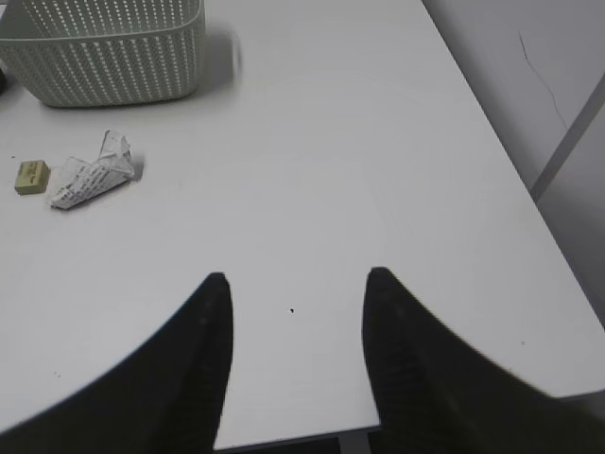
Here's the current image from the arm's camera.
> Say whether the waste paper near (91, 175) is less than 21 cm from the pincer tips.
nope
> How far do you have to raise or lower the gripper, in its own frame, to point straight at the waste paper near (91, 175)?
down by 6.9 cm
